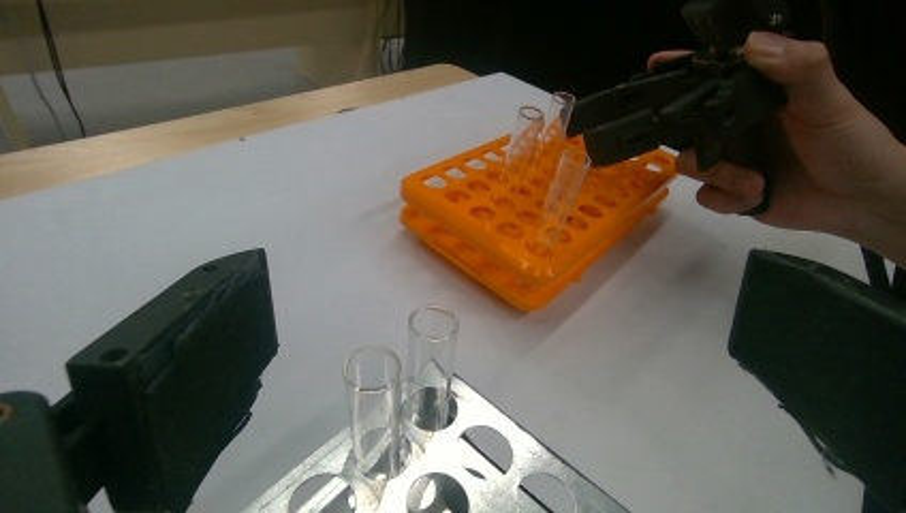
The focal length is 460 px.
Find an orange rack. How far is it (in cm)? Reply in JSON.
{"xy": [477, 223], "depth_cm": 29.1}
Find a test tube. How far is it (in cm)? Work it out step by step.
Location: (372, 362)
Edges: (351, 413), (398, 413)
Size in pixels = 398 - 351 = 47 px
Actual size ≈ 1.3 cm
Distance from the camera = focal length * actual size / size in pixels = 460 * 1.3 / 47 = 12.7 cm
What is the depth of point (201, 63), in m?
2.079
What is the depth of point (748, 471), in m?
0.240
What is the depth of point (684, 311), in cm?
33.0
